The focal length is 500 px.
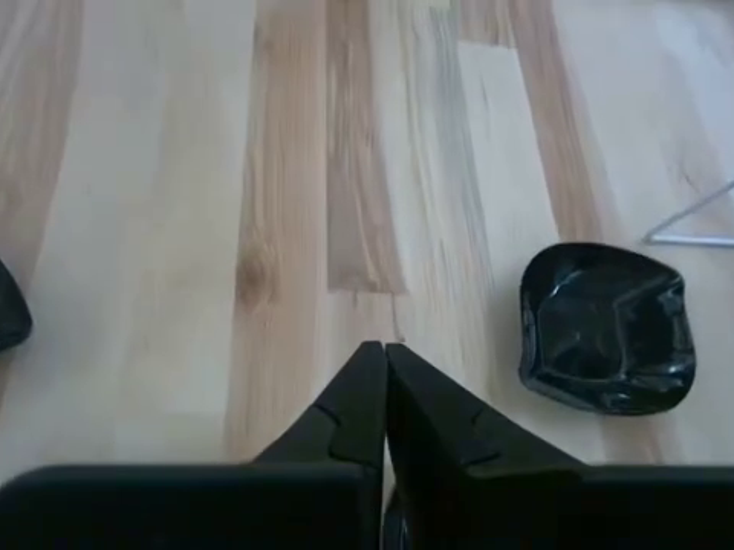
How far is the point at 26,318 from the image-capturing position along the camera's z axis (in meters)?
0.18

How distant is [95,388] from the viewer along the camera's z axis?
0.19 metres

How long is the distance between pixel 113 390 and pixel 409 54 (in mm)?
253

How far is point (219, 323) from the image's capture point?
20.7 centimetres

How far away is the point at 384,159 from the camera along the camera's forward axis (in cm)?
27.3

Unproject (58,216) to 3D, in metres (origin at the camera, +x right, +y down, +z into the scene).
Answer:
(-0.134, -0.026, 0.209)

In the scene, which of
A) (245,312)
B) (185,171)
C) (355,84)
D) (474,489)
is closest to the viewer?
(474,489)

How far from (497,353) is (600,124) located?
18.2cm

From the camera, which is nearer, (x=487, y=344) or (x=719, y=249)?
(x=487, y=344)

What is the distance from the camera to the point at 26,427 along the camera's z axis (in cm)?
17.5

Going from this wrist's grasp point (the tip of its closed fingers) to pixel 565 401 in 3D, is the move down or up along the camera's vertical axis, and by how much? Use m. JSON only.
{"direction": "down", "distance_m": 0.038}

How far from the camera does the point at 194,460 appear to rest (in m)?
0.19

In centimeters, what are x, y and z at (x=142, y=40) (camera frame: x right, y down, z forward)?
(-12.2, -12.8, 26.4)

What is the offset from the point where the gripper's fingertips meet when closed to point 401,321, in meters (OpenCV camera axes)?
(0.012, 0.002, 0.121)

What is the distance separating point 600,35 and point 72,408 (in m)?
0.40

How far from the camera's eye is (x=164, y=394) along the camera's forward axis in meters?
0.19

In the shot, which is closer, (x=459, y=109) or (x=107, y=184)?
(x=107, y=184)

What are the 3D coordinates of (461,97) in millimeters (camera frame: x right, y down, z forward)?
(57, -108, 307)

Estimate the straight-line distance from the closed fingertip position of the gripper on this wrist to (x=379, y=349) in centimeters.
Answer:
0.6

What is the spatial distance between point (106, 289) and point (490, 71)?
261mm

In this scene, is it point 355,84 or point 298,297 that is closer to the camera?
point 298,297

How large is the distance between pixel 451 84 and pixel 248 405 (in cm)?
22.6

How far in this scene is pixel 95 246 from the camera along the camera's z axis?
0.21 meters

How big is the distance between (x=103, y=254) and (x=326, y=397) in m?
0.17

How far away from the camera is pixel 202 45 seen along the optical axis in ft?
0.90

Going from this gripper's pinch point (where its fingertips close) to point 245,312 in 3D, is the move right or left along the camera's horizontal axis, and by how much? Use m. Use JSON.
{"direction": "left", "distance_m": 0.056}

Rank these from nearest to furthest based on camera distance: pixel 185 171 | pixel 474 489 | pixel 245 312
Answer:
pixel 474 489, pixel 245 312, pixel 185 171
